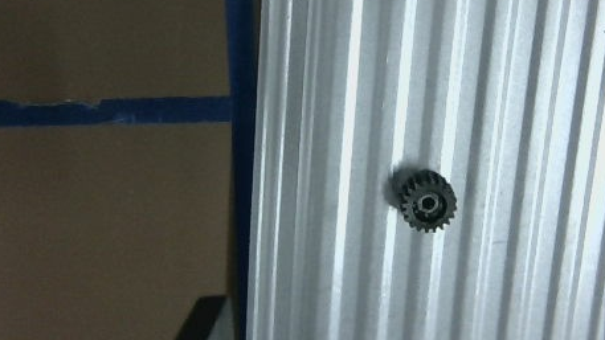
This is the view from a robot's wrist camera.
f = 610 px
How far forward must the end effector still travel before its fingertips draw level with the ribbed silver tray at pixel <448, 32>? 0.078 m
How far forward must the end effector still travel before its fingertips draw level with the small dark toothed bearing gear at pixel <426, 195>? 0.074 m
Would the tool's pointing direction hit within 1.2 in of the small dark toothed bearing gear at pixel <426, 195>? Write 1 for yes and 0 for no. 1
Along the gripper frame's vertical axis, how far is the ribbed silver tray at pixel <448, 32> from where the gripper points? up 0.072 m
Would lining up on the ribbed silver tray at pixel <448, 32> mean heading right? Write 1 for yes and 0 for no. 1
